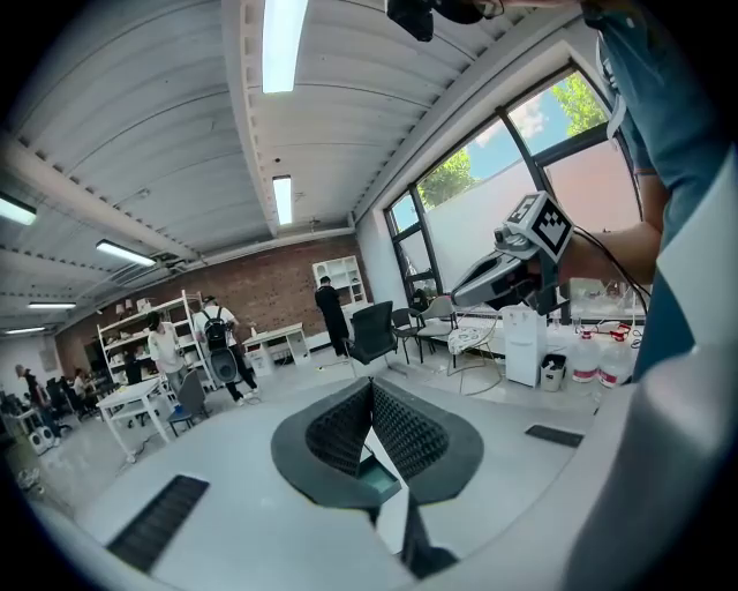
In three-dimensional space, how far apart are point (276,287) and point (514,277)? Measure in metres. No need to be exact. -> Approx. 4.4 meters.
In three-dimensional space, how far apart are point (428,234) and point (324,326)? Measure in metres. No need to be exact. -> Approx. 3.2 meters.
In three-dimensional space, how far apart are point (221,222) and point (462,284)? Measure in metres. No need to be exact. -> Approx. 3.8 meters.
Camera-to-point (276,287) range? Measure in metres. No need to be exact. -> Approx. 3.9 meters.
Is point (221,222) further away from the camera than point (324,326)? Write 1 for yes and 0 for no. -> 0
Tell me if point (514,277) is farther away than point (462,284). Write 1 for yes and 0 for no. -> 0
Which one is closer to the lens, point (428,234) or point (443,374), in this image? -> Point (443,374).
